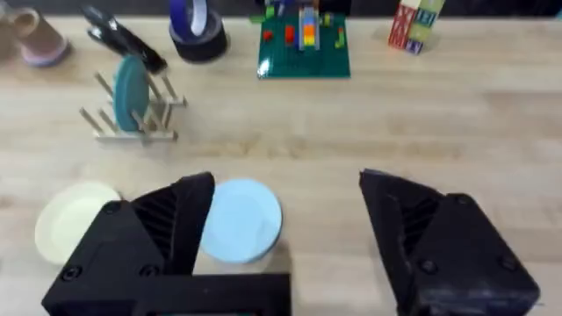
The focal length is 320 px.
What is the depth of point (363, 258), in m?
0.402
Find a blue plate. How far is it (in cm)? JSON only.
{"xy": [132, 96], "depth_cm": 43.7}
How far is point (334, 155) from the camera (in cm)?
47.4
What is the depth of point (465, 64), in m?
0.554
